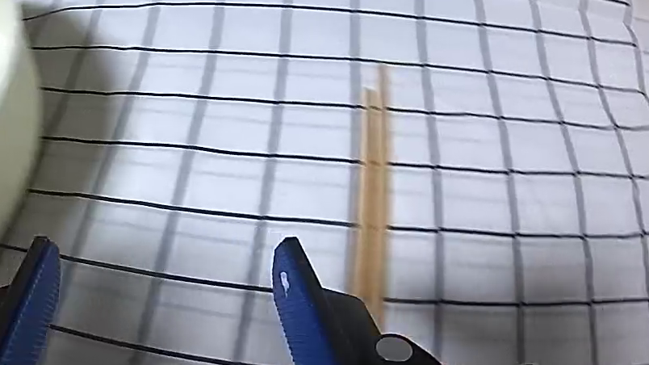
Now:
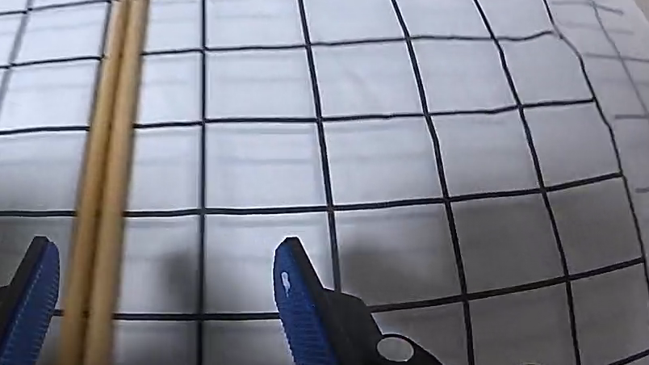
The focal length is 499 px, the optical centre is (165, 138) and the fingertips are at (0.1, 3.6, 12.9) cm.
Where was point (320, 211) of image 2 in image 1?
[513, 307]
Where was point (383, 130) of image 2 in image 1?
[556, 247]
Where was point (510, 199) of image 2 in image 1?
[630, 305]
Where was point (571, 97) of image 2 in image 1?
out of view
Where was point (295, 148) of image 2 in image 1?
[499, 257]
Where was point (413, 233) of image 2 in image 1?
[569, 327]
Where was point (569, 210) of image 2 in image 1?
out of view
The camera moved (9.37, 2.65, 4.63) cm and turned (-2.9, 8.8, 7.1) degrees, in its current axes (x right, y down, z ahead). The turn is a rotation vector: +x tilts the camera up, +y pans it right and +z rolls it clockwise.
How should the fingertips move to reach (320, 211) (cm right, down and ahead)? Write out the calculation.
In image 1: (513, 307)
Lens distortion: too large to triangulate
Depth by eye ~ 17.5 cm
Right of the camera ~ 5.7 cm
Down from the camera ~ 2.7 cm
From the fingertips = (right, down, depth) - fingertips = (5.7, 2.7, 17.5) - (0.1, 3.6, 12.9) = (5.6, -0.9, 4.6) cm
Between the fingers? no
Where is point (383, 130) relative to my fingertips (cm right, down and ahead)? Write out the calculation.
In image 1: (556, 247)
Lens distortion: too large to triangulate
Depth by eye ~ 18.8 cm
Right of the camera ~ 8.8 cm
Down from the camera ~ -0.3 cm
From the fingertips = (right, down, depth) - fingertips = (8.8, -0.3, 18.8) - (0.1, 3.6, 12.9) = (8.7, -3.9, 5.9) cm
Between the fingers? no
